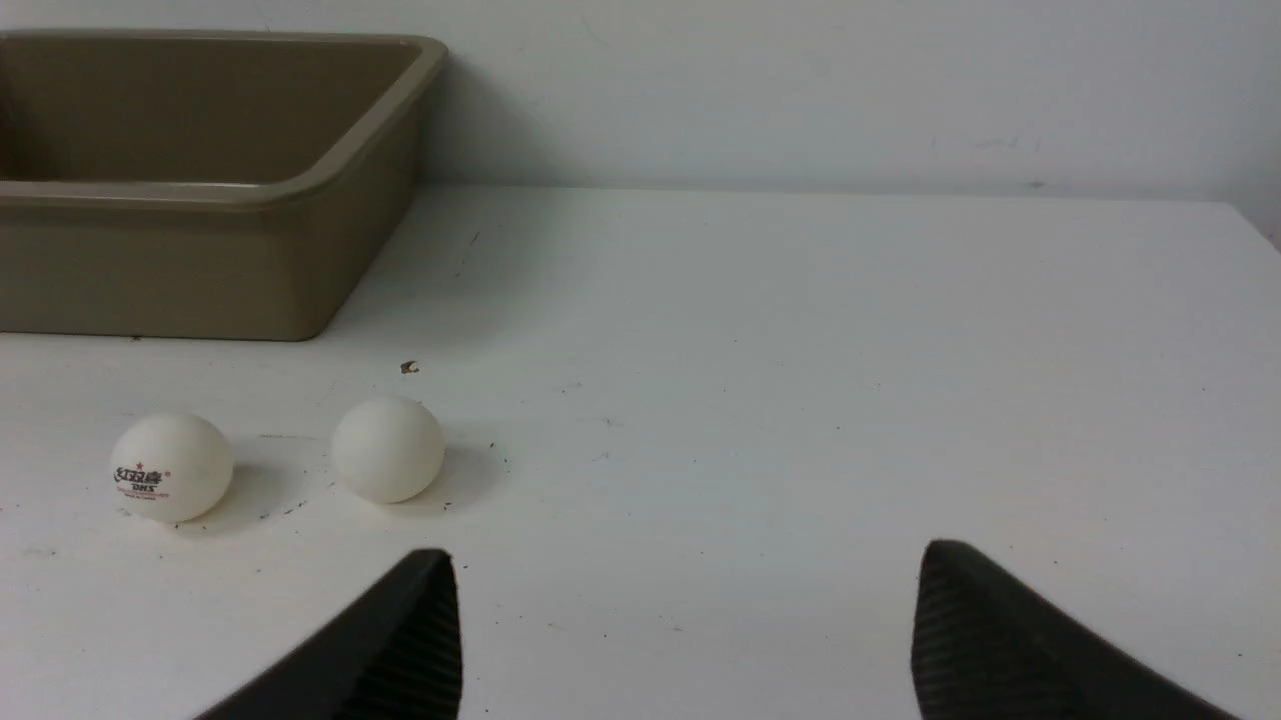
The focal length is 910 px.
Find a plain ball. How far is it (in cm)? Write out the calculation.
Position in the image: (386, 448)
Opposite edges: (343, 482), (434, 415)
Apparent size = sqrt((434 - 343)^2 + (482 - 415)^2) = 113 px
Real size ≈ 4.1 cm
Distance = focal length * real size / apparent size = 910 * 4.1 / 113 = 33.0 cm
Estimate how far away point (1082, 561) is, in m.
0.32
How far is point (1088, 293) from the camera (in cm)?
47.3
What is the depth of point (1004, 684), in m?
0.09
